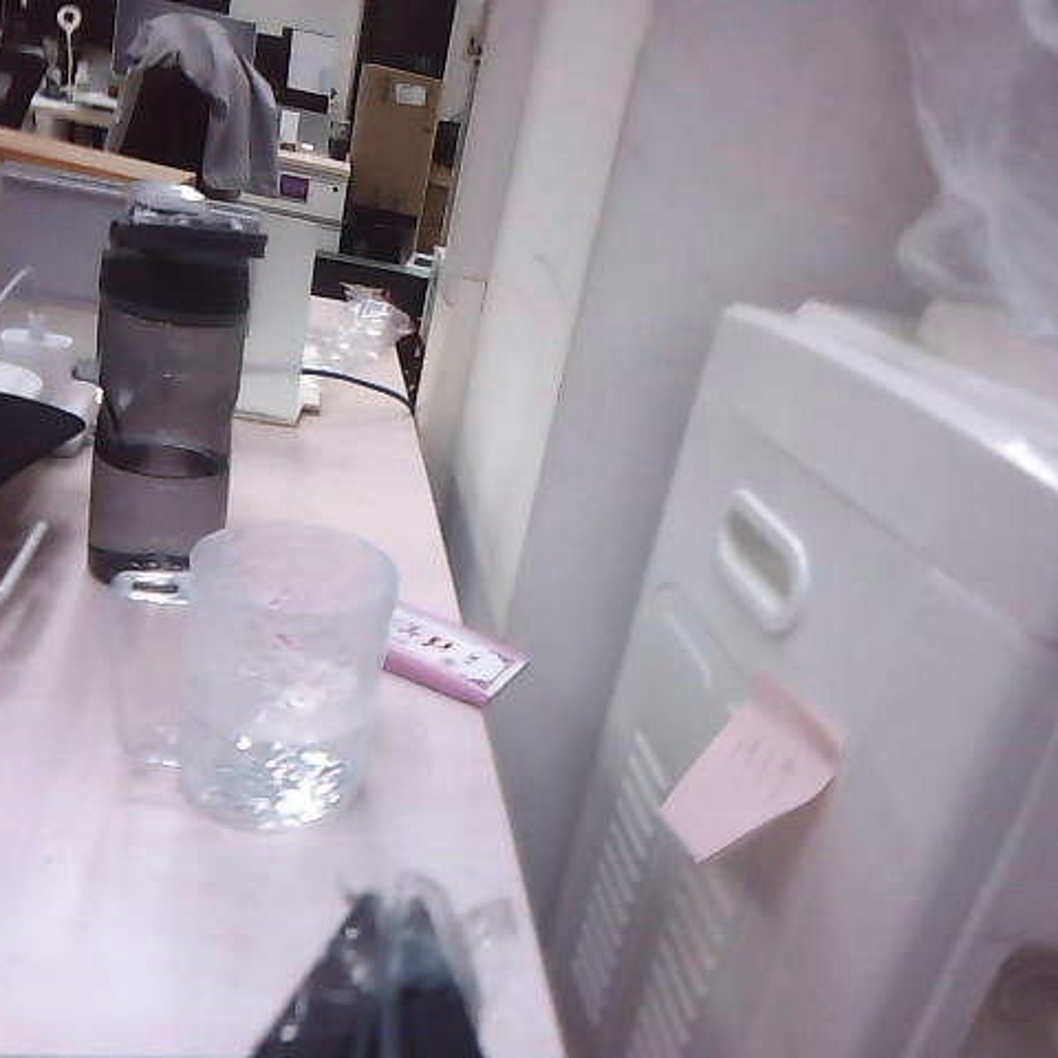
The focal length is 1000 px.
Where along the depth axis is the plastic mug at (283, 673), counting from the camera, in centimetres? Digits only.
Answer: 37.0
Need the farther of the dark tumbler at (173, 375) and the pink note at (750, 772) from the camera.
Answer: dark tumbler
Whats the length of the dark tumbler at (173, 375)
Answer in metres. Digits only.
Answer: 0.200
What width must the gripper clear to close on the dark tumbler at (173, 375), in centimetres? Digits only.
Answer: 6.8
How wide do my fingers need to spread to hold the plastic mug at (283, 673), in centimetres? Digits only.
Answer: 7.3
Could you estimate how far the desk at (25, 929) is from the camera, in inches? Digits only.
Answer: 12.9
